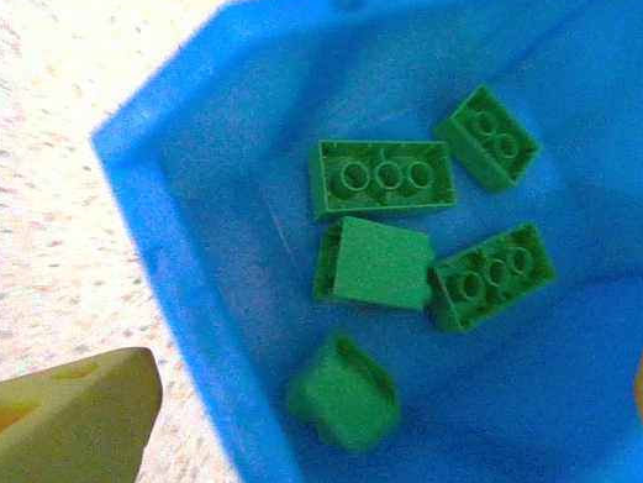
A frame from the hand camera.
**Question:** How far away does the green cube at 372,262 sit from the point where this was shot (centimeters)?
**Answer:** 19.1 cm

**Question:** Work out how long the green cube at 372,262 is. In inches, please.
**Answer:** 1.8 in

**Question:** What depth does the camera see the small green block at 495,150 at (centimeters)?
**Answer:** 24.9 cm

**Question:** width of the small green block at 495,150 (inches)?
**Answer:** 1.9 in

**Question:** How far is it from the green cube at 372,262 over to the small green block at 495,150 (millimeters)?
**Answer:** 97 mm

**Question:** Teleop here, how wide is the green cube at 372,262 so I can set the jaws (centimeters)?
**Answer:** 3.2 cm

